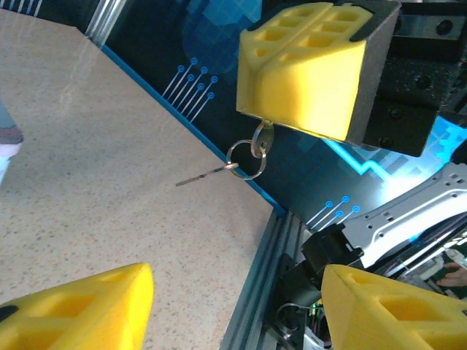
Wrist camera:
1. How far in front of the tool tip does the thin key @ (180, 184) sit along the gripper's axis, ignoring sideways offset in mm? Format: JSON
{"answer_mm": 389}
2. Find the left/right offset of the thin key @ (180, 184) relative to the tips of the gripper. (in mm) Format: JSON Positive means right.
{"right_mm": -106}
